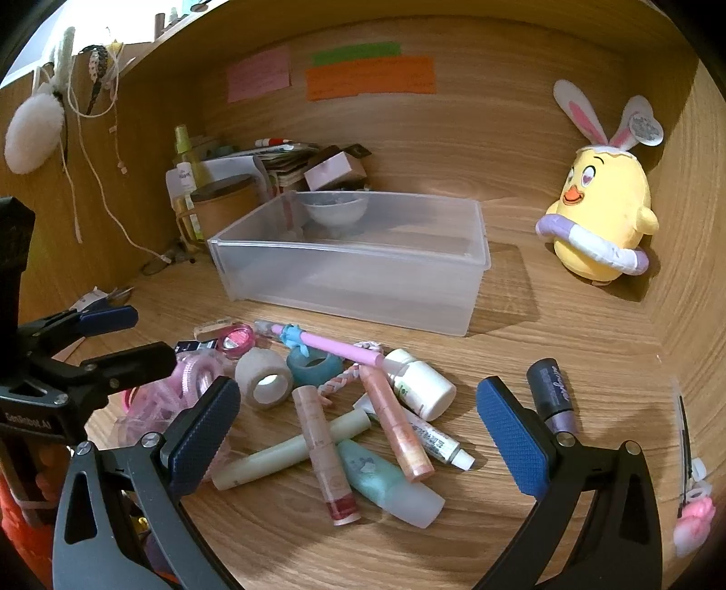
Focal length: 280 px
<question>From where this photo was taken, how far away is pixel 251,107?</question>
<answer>Pixel 251,107 has a depth from the camera of 408 mm.</answer>
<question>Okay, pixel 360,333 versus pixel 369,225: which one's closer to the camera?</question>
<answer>Looking at pixel 360,333 and pixel 369,225, what sits nearer the lens is pixel 360,333.</answer>
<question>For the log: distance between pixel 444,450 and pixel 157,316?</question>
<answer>Between pixel 444,450 and pixel 157,316, the distance is 345 mm.</answer>
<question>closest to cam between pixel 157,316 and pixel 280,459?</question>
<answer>Comparing pixel 157,316 with pixel 280,459, the nearer to the camera is pixel 280,459.</answer>
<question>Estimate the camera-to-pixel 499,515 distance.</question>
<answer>Relative to the camera, pixel 499,515 sits at a depth of 109 mm.</answer>
